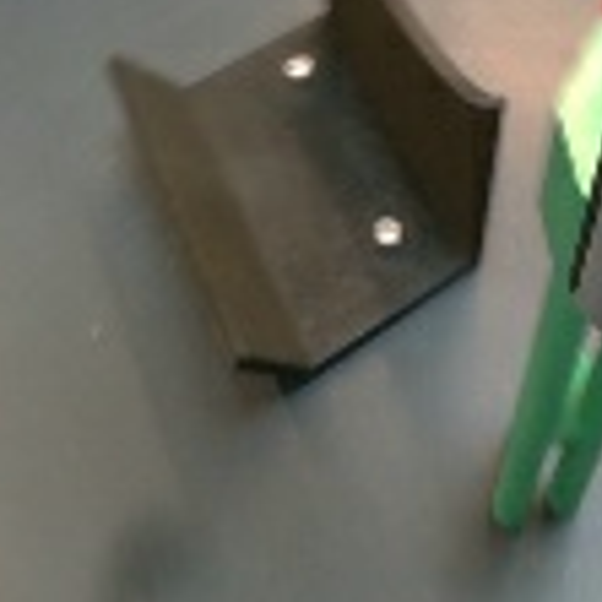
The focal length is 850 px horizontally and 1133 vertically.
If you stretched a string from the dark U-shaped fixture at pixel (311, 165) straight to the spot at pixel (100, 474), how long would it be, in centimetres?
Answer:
around 12.3 centimetres
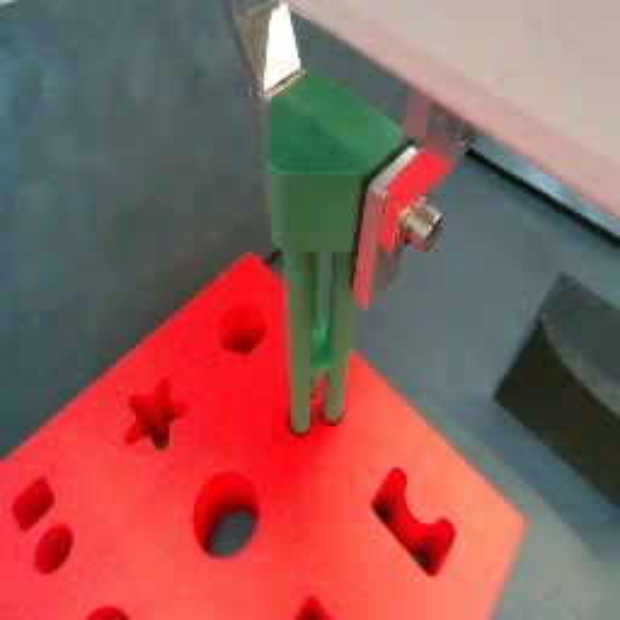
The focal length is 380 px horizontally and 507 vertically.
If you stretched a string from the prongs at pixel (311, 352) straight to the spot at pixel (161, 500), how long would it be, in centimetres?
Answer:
around 10.8 centimetres
